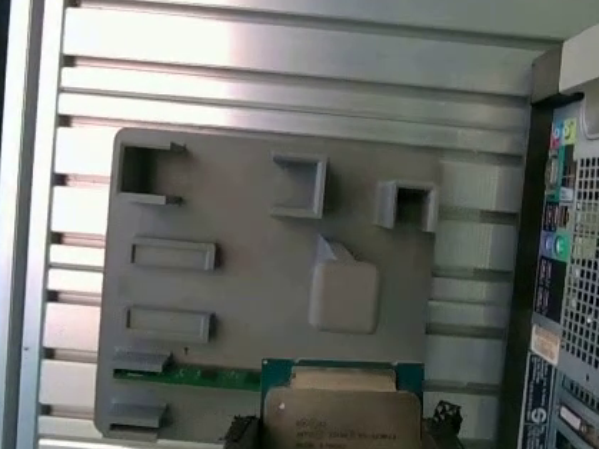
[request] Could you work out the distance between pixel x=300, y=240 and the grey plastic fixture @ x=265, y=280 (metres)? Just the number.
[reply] 0.036
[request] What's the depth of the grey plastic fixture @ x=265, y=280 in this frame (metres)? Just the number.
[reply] 0.379
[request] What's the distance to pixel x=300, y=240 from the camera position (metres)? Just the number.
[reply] 0.378
